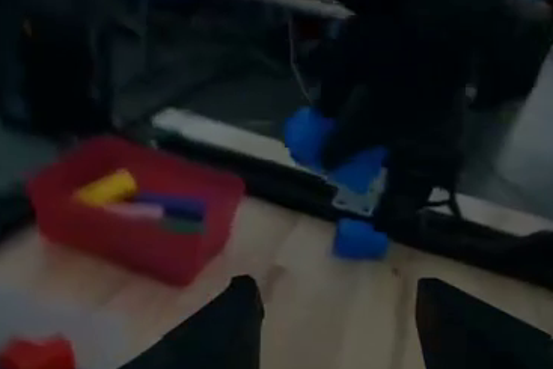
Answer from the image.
Prompt: Of the statements the blue block near (362,243) is nearer or the red block near (36,363) is nearer, regarding closeness to the lens, which one is an error?
Response: The blue block is nearer

Prompt: Measuring how far the blue block near (362,243) is from the red block near (36,363), with the tape's end hooked on the red block near (36,363), which way does the tape run across the photo: right or left?
Response: Right

Prompt: If a person looks straight into the lens, is the blue block near (362,243) on their right side relative to the red block near (36,363)?
Response: No

Prompt: If the lens is focused on the blue block near (362,243), should I tell the photographer to turn the focus nearer or farther to sharpen the red block near (36,363)?
Response: Nearer

